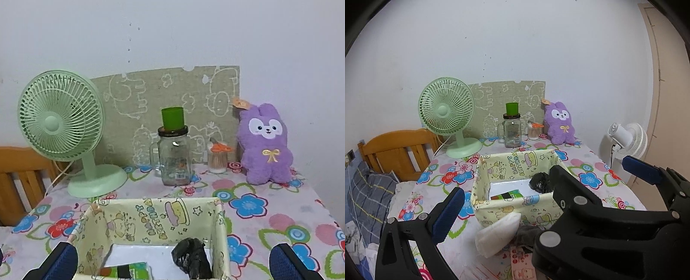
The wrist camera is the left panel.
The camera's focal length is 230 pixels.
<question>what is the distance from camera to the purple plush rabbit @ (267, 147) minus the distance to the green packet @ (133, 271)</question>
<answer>roughly 259mm</answer>
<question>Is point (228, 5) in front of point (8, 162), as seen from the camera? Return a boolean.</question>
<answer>true</answer>
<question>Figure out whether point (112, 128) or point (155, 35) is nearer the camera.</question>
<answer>point (155, 35)</answer>
